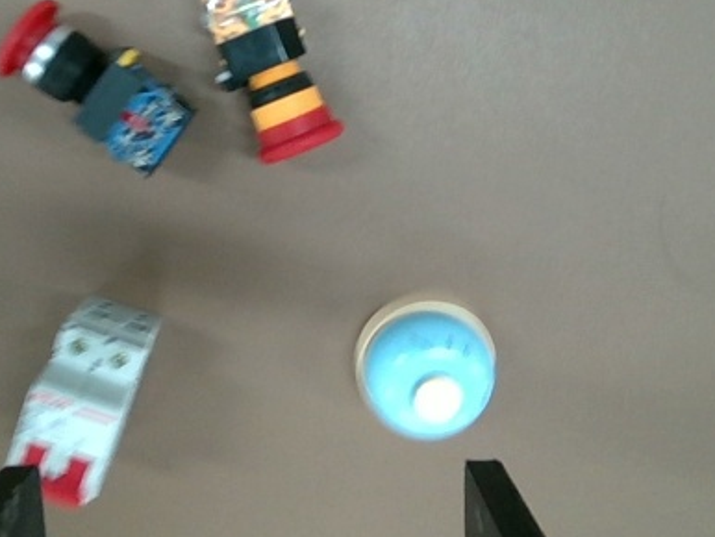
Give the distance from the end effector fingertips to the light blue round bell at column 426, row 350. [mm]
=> 159 millimeters
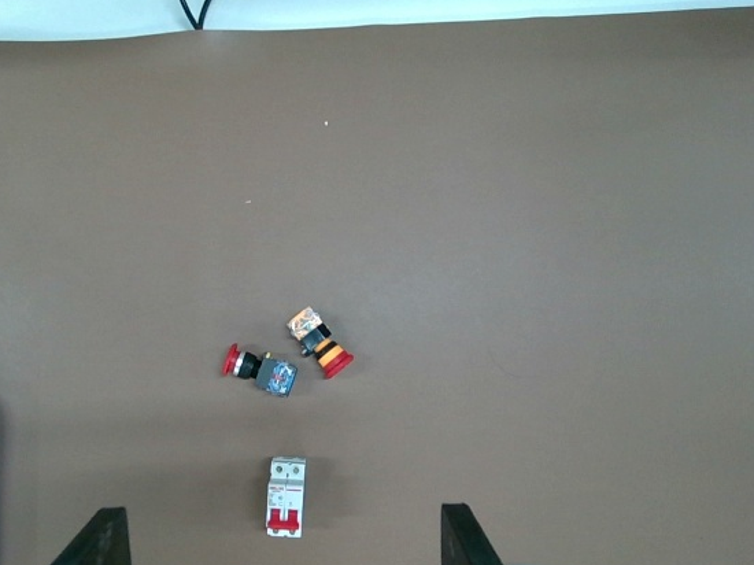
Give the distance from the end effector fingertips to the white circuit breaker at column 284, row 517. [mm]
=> 389 millimeters
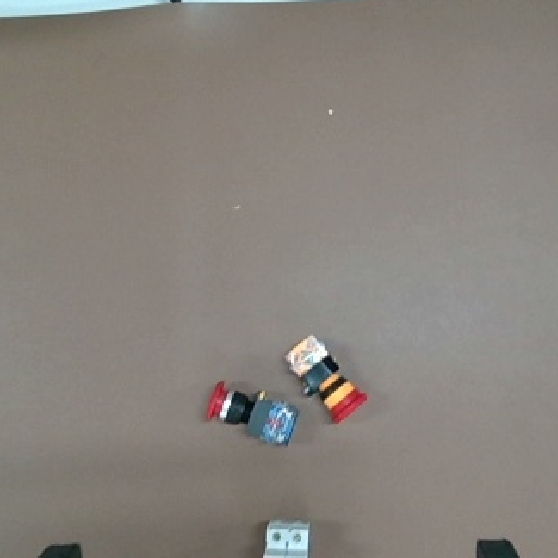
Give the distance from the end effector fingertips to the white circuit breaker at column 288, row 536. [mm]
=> 421 millimeters
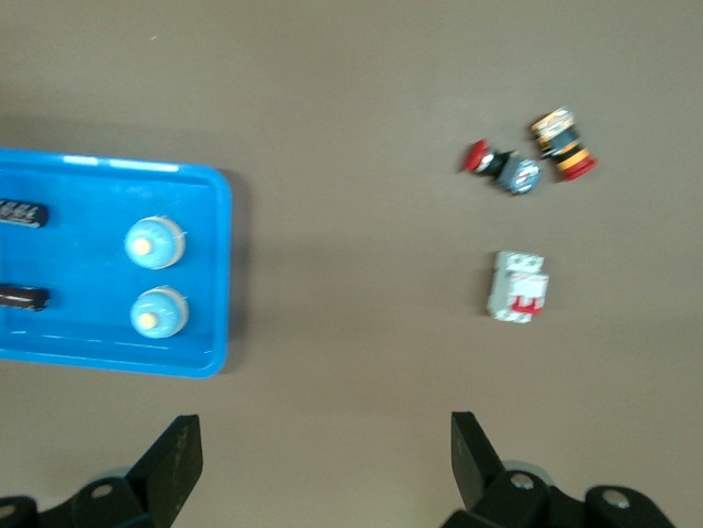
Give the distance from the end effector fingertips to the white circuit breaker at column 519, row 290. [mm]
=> 354 millimeters
